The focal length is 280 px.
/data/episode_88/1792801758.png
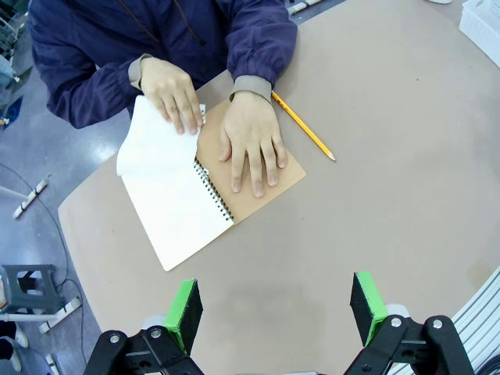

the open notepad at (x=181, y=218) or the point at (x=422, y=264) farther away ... The open notepad at (x=181, y=218)
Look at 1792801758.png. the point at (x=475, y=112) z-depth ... 388 mm
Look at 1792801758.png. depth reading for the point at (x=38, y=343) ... 1429 mm
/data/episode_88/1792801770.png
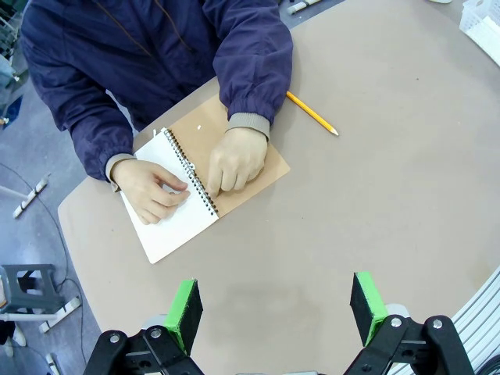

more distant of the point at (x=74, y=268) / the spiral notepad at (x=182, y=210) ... The point at (x=74, y=268)
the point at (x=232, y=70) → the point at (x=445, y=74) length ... 410 mm
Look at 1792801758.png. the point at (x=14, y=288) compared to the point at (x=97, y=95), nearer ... The point at (x=97, y=95)
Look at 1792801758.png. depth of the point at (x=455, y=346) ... 66 mm
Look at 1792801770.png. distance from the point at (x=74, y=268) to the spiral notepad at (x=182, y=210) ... 1481 mm
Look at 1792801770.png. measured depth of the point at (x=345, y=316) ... 364 mm
